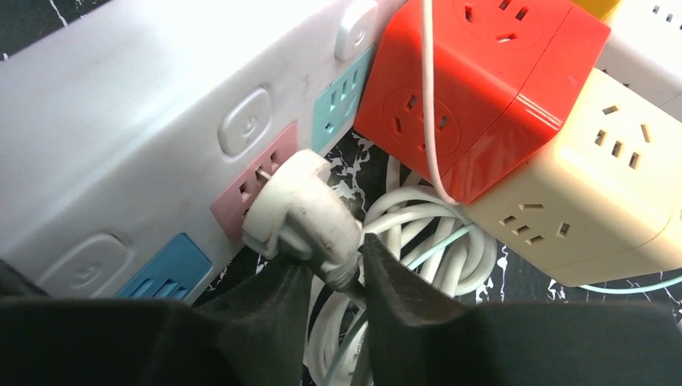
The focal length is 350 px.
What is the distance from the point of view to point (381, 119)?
0.520 feet

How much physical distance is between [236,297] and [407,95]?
100 millimetres

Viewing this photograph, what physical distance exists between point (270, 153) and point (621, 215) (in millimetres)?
123

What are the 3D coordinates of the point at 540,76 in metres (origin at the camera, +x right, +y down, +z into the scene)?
(0.068, -0.041, 0.119)

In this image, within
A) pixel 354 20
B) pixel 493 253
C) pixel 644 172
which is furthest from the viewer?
pixel 493 253

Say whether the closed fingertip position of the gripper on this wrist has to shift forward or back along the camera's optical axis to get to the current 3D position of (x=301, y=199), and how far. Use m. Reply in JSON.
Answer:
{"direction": "back", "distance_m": 0.042}

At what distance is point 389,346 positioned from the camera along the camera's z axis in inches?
2.68

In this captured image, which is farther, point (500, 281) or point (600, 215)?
point (500, 281)

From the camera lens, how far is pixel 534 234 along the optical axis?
14.9 centimetres

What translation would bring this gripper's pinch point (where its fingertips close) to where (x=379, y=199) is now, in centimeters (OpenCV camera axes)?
(2.3, -1.7, 4.5)

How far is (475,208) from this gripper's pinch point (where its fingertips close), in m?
0.07

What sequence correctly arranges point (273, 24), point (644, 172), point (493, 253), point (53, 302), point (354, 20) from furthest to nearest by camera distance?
point (493, 253)
point (644, 172)
point (354, 20)
point (273, 24)
point (53, 302)

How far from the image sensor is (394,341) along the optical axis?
0.06 m

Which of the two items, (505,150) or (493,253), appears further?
(493,253)

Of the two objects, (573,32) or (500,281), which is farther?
(500,281)

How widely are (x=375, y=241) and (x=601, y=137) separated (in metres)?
0.09

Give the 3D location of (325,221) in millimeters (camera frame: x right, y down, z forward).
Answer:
(-5, 8, 109)

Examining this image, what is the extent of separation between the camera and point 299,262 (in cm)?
10.9

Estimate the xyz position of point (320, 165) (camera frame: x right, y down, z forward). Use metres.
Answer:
(-0.007, -0.010, 0.114)

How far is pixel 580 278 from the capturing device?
0.15m

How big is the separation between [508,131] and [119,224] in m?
0.12

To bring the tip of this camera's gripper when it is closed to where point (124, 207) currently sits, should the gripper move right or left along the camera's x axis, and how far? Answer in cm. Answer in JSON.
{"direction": "left", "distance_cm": 4.4}

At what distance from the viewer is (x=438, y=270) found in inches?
7.93

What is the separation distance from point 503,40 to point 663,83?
9.0 cm

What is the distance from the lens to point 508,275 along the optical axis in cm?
21.8

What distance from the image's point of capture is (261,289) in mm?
86

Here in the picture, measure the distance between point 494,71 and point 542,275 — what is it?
16.1 cm
